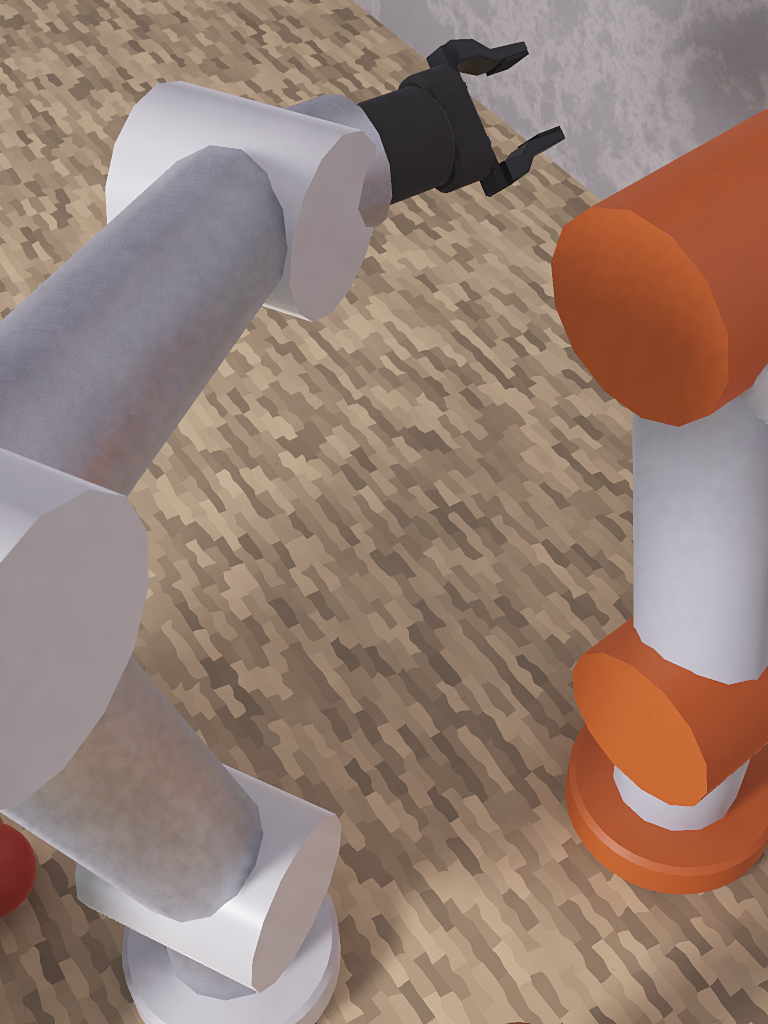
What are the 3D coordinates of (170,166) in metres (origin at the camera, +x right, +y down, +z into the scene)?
(-0.110, -0.177, 0.694)

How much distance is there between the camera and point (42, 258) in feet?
4.388

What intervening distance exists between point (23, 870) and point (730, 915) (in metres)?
0.458

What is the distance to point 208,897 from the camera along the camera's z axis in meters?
0.682

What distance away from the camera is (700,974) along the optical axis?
85.7 cm

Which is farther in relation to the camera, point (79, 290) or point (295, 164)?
point (295, 164)

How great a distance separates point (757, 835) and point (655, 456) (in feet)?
1.086

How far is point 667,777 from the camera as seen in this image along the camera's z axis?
0.797 meters

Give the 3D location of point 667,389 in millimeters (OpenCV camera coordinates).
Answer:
(129, -56, 615)

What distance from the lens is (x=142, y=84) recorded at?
154.0 cm

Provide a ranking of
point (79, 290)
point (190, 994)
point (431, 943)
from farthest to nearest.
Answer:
point (431, 943) → point (190, 994) → point (79, 290)

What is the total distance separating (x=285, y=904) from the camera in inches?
28.54

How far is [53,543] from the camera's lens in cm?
38.3

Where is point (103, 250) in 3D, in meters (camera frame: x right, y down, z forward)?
(-0.117, -0.109, 0.562)

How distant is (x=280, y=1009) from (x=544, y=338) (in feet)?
2.194

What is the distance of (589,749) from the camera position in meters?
0.925

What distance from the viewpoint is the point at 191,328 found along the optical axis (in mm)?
553

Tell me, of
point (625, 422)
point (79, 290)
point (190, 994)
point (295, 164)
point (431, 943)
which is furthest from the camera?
point (625, 422)

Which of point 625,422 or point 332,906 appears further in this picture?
point 625,422

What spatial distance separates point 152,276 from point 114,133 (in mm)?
999

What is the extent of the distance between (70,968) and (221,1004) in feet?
0.378

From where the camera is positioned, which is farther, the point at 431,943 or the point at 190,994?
the point at 431,943

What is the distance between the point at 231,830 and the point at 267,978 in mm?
131
